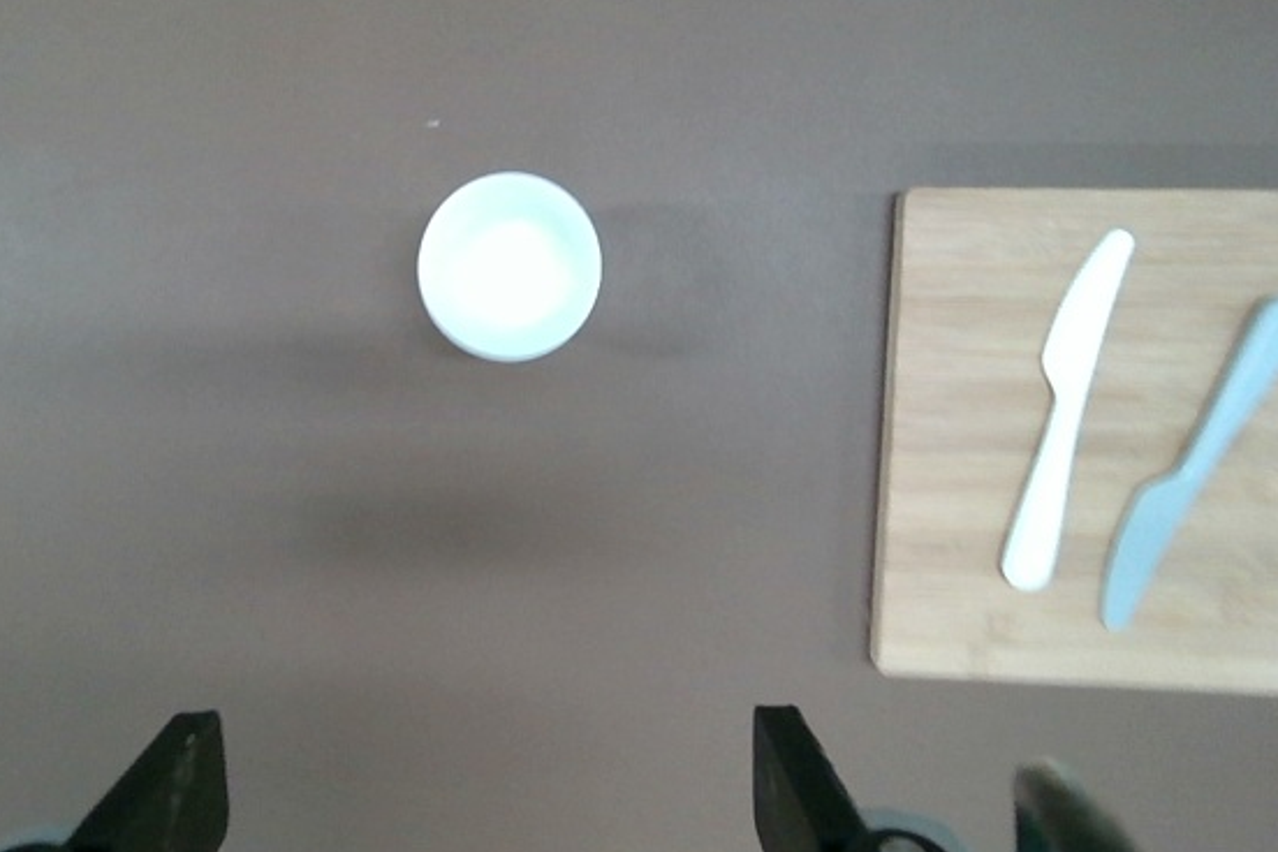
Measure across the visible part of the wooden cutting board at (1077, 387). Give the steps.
Physical size ≈ 23.7 cm
Edge pixels: (1077, 191), (1077, 681)
Apparent size = 681 - 191 = 490 px
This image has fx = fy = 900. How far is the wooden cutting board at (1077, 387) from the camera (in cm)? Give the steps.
Depth = focal length · physical size / apparent size = 900 · 23.7 / 490 = 43.5 cm
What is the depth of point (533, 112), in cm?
44.3
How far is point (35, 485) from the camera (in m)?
0.484
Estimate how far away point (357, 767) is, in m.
0.485
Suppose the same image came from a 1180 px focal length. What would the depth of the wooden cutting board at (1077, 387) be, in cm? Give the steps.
Depth = focal length · physical size / apparent size = 1180 · 23.7 / 490 = 57.1 cm
